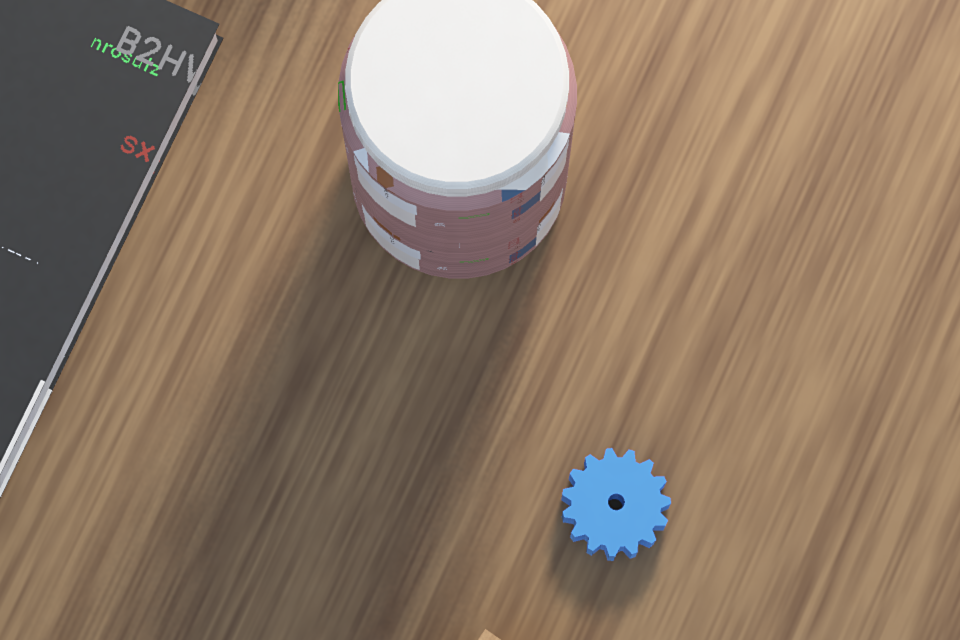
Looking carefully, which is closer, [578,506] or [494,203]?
[494,203]

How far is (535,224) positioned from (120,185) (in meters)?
0.16

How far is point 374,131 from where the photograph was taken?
1.02 meters

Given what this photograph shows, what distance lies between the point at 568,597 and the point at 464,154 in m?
0.20

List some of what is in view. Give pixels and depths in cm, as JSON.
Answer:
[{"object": "jar", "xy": [458, 130], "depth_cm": 101.9}]

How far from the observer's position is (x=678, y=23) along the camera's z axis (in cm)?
117.3

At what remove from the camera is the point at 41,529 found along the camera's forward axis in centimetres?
113.7

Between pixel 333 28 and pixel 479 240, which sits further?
pixel 333 28

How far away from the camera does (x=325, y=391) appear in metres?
1.15

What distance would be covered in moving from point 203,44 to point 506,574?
22.7 cm

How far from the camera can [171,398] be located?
1146 millimetres

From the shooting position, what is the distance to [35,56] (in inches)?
45.24

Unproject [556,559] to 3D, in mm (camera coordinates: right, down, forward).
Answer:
(28, 88, 1135)

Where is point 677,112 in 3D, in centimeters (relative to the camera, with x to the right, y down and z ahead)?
(7.5, -7.8, 116.6)

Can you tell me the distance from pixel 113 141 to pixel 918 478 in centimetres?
32.3

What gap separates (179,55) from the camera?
1149mm

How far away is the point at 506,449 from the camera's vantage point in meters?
1.14
